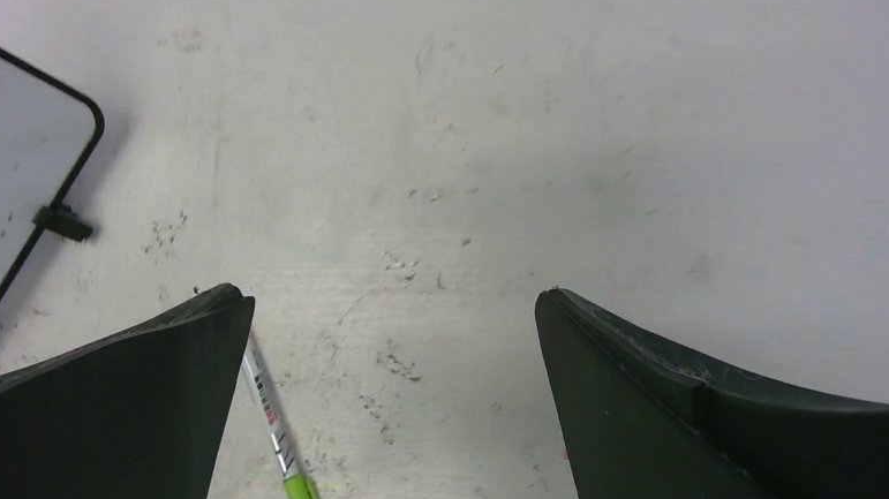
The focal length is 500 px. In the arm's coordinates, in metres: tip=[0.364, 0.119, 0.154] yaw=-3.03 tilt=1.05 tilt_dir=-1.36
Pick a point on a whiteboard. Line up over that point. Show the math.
Whiteboard: pixel (8, 127)
Spot straight below the gripper: (440, 307)
Error right in the picture ≈ -0.254 m
Error up in the picture ≈ 0.107 m
Picture right, in the arm's axes = (cos(yaw), sin(yaw)) = (cos(-3.03), sin(-3.03)) = (-0.994, -0.111)
Picture up, in the arm's axes = (-sin(yaw), cos(yaw)) = (0.111, -0.994)
Move = error right × picture right + error up × picture up = -0.254 × (-0.994, -0.111) + 0.107 × (0.111, -0.994) = (0.264, -0.078) m
Goal = tip + move = (0.364, 0.119) + (0.264, -0.078) = (0.628, 0.041) m
Distance to move = √(0.264² + (-0.078)²) = 0.275 m
Lined up before the move (within 0.02 m)? 0.275 ≥ 0.02, so no
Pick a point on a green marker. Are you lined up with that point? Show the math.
Green marker: pixel (260, 383)
Spot straight below the gripper: (440, 307)
Error right in the picture ≈ -0.112 m
Error up in the picture ≈ -0.046 m
Picture right, in the arm's axes = (cos(yaw), sin(yaw)) = (cos(-3.03), sin(-3.03)) = (-0.994, -0.111)
Picture up, in the arm's axes = (-sin(yaw), cos(yaw)) = (0.111, -0.994)
Move = error right × picture right + error up × picture up = -0.112 × (-0.994, -0.111) + (-0.046) × (0.111, -0.994) = (0.106, 0.058) m
Goal = tip + move = (0.364, 0.119) + (0.106, 0.058) = (0.470, 0.177) m
Distance to move = √(0.106² + 0.058²) = 0.121 m
Lined up (within 0.02 m)? 0.121 ≥ 0.02, so no
